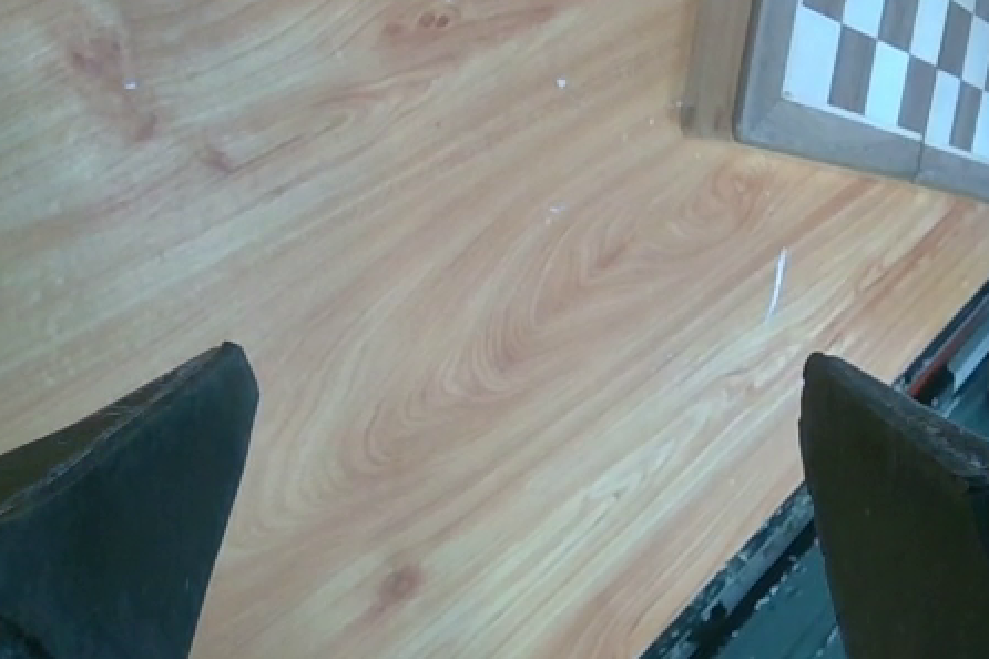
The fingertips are 110 mm off the work surface.
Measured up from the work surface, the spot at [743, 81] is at 23 mm.
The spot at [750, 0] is 21 mm above the work surface.
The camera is 212 mm above the work surface.
